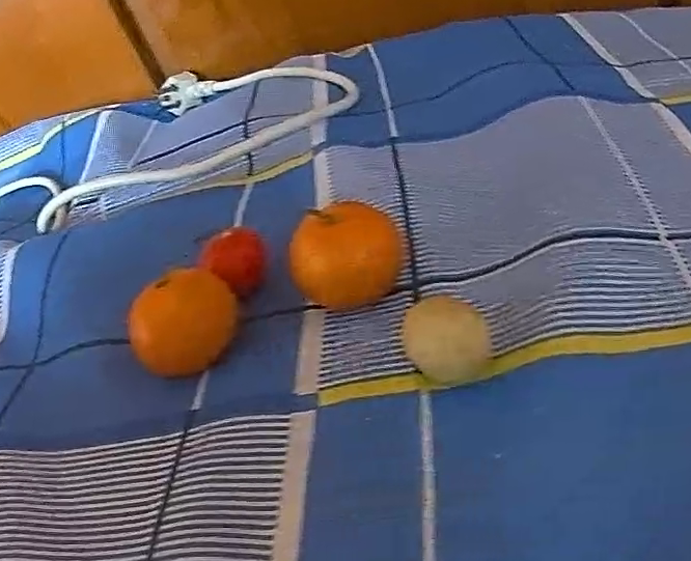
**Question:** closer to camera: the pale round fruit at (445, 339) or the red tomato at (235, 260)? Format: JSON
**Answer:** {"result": "pale round fruit"}

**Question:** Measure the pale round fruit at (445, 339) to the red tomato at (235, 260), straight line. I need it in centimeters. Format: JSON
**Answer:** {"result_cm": 9.9}

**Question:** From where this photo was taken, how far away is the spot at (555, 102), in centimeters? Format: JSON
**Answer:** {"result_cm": 28.8}

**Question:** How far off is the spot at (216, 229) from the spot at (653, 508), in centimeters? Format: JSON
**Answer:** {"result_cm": 21.8}

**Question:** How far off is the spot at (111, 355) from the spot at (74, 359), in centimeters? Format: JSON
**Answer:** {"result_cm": 2.1}

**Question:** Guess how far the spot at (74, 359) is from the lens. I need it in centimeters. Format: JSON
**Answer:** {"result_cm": 25.0}

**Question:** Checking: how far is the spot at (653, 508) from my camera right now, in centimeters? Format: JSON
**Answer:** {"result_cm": 13.2}

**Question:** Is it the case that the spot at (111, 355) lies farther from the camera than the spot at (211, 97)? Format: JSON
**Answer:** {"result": false}

